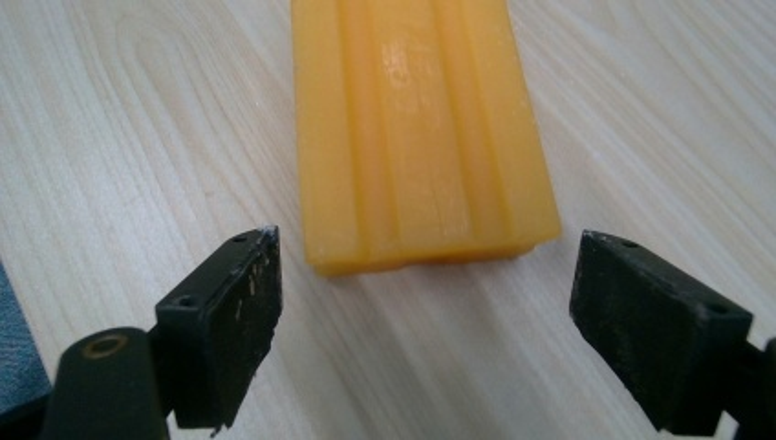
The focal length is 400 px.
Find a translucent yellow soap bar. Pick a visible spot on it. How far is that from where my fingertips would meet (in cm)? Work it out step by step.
Where the fingertips would meet: at (418, 250), depth ≈ 11.2 cm
Translucent yellow soap bar: at (427, 189), depth ≈ 11.2 cm
Forward = object depth − fingertip depth = 11.2 − 11.2 = 0.0 cm
Right of the fingertips ≈ 0.2 cm
Down from the fingertips ≈ -1.7 cm
Total distance = √(forward² + right² + down²) = √(0.0² + 0.2² + (-1.7)²) = 1.7 cm
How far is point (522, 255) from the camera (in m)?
0.14
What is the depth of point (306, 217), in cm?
10.8
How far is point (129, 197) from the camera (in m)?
0.14
